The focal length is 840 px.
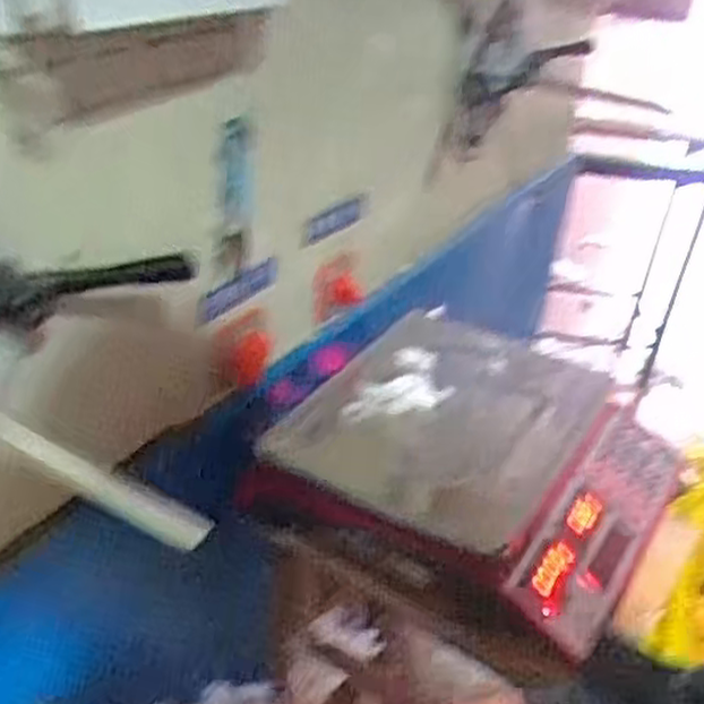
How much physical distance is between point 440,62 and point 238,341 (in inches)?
14.70

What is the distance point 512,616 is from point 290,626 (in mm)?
253

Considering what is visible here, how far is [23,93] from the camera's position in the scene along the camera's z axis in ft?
1.463

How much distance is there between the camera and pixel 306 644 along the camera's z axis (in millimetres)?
831

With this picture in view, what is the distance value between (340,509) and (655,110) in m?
1.011

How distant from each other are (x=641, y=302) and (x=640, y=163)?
1.398 feet

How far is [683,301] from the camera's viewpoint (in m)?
1.759

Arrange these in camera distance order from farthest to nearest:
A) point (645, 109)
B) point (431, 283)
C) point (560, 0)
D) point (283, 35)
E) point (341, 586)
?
1. point (645, 109)
2. point (431, 283)
3. point (560, 0)
4. point (341, 586)
5. point (283, 35)

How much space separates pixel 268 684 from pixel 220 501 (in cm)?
25.1

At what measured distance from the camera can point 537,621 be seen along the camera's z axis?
2.102 ft

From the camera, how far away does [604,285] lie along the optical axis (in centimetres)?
201.5

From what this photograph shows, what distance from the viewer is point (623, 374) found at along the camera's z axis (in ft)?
6.090

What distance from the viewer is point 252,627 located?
0.804m

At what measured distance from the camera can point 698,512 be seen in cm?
108.4

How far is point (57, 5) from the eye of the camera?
41.2cm

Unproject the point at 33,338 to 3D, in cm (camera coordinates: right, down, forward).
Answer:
(-19.1, -0.8, 50.1)

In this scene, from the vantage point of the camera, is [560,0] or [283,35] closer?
[283,35]

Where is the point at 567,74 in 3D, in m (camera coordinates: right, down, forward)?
(0.267, -0.344, 1.070)

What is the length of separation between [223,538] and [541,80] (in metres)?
0.648

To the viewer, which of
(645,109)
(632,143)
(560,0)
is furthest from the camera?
(632,143)

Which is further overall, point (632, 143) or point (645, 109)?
point (632, 143)

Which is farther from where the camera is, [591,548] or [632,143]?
[632,143]

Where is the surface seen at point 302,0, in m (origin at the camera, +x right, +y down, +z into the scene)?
(-0.036, -0.252, 0.617)
